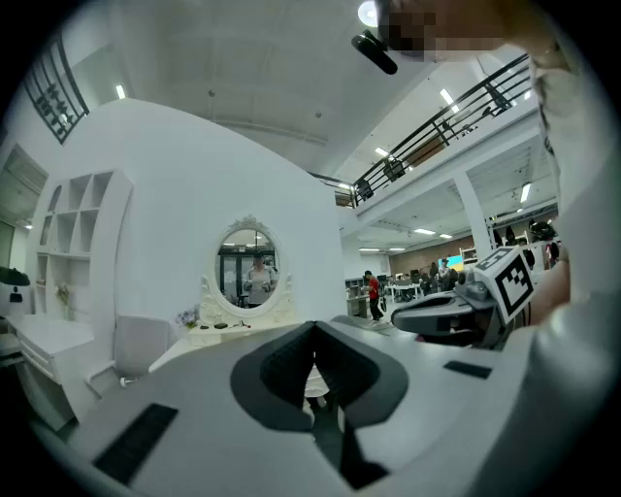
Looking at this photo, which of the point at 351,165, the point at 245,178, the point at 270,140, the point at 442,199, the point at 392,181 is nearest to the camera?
the point at 245,178

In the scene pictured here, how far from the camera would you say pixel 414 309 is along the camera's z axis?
0.172 metres

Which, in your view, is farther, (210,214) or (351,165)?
(351,165)

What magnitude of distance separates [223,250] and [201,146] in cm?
101.7

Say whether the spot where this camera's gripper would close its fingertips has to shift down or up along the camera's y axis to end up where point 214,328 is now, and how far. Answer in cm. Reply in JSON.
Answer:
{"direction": "down", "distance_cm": 42.7}

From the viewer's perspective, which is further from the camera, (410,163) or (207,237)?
(410,163)

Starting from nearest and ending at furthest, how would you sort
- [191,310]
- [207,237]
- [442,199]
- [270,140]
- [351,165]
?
[191,310]
[207,237]
[442,199]
[270,140]
[351,165]

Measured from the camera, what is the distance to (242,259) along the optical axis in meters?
0.978

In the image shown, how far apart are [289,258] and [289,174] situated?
79.8cm

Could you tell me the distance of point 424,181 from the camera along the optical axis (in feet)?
6.435

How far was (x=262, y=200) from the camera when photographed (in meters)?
1.102

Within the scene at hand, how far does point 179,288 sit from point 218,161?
1037 millimetres

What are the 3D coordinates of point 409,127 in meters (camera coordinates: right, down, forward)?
(2.826, -3.490, 2.974)

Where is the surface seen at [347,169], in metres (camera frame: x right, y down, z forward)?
(1.342, -2.927, 4.864)

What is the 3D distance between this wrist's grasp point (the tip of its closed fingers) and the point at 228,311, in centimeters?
96.6

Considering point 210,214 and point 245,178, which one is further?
point 245,178

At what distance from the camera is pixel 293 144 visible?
397.9cm

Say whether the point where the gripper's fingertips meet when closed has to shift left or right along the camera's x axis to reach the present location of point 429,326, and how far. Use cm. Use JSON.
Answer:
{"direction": "right", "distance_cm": 14.0}

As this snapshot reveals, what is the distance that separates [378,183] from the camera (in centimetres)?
334.9

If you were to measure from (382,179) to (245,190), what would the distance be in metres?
3.447

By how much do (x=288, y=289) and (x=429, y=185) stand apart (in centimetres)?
264.2

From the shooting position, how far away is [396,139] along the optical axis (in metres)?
3.522

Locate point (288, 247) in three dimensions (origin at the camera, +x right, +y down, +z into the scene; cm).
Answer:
(-17.2, -1.9, 111.6)

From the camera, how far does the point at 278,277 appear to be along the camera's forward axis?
1.038m

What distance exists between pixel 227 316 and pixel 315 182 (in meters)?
1.376

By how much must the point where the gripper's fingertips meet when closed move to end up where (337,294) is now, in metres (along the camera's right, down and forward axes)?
(0.219, 0.339, 1.120)

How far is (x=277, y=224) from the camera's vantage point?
1116 millimetres
